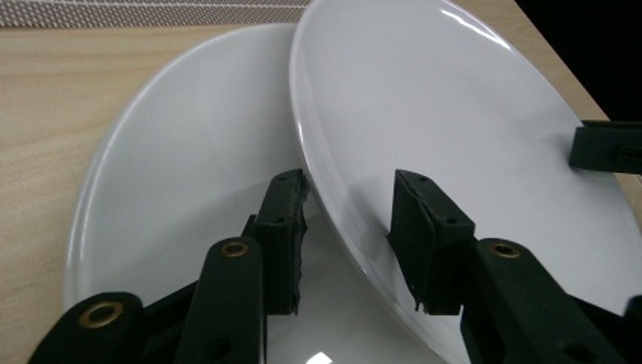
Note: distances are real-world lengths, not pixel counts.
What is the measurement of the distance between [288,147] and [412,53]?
0.09 m

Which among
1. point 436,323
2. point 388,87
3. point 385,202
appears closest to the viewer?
point 436,323

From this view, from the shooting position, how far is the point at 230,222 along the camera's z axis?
103 millimetres

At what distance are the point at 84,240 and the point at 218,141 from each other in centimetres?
5.5

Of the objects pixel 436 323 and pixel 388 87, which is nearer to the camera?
pixel 436 323

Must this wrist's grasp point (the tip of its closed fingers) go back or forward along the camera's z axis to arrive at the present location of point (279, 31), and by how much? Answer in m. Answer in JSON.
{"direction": "forward", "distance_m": 0.033}

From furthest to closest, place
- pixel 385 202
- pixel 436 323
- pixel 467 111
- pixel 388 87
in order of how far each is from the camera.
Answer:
pixel 467 111 → pixel 388 87 → pixel 385 202 → pixel 436 323

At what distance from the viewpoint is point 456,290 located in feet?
0.25

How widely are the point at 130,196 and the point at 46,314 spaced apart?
1.51 inches

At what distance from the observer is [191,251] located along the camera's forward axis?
0.324 ft

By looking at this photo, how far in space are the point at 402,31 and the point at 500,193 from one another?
0.10 m

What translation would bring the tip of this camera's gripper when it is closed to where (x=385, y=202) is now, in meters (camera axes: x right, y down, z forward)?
(0.013, 0.000, 0.001)

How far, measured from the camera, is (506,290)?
58mm

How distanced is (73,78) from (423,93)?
15.4cm

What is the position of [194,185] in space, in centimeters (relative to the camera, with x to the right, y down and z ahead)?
(-4.4, 0.1, 11.4)

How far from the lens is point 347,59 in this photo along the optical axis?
0.470ft

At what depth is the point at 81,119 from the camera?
0.379 feet

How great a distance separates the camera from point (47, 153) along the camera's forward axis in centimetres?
10.6

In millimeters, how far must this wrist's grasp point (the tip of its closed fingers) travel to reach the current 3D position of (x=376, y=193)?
10

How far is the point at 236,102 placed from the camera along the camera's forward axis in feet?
0.43

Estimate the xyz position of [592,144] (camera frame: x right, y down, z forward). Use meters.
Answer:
(0.150, -0.021, 0.180)

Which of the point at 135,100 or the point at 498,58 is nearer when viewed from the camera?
the point at 135,100

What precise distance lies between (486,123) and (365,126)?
0.306 feet

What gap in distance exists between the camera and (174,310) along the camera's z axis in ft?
0.21

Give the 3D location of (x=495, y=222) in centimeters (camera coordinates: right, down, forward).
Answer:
(8.4, 1.9, 15.7)

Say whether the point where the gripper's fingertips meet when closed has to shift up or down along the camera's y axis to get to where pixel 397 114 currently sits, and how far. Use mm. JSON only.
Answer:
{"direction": "up", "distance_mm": 40}

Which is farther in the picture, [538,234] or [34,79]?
[538,234]
